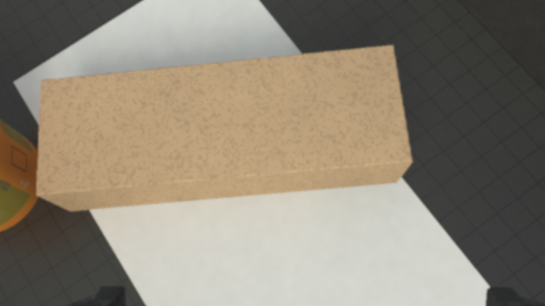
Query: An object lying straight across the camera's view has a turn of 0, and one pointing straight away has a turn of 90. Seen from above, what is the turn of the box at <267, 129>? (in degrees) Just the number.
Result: 5
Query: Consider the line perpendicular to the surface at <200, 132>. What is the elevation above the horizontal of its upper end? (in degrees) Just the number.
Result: 90
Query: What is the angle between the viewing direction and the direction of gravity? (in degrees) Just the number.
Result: 16
